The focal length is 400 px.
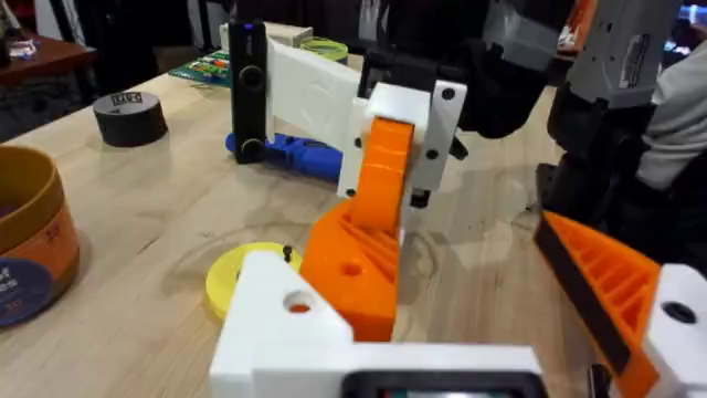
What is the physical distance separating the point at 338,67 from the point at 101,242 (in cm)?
30.2

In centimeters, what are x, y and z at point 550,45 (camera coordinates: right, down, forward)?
(15.5, -12.2, 31.2)

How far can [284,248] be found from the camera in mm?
373

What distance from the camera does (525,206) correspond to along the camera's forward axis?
500mm

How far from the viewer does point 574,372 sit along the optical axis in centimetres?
31.8

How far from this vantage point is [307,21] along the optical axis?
4.585 ft

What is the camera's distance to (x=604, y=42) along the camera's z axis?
356mm

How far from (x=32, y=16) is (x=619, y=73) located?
12.017ft

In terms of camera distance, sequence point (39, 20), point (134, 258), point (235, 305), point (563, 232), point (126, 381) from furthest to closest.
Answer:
point (39, 20) → point (134, 258) → point (126, 381) → point (563, 232) → point (235, 305)

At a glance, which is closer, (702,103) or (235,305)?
(235,305)

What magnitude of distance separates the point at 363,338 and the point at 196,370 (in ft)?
0.684

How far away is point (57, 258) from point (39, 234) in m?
0.033

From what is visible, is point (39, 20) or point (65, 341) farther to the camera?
point (39, 20)

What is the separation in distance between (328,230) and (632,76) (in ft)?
1.097

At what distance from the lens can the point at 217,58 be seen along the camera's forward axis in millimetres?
880

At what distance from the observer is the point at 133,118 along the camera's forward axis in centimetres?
54.4

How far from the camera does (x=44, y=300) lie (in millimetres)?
327

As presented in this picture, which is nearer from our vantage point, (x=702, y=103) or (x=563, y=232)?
(x=563, y=232)

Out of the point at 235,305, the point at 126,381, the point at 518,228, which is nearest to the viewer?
the point at 235,305

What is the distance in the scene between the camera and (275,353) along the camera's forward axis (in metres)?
0.106

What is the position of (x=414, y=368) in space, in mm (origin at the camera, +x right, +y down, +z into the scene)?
(20, 51, 124)

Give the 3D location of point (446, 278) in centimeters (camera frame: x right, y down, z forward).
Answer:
(9.4, 7.3, 39.3)

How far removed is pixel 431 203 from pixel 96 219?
378mm
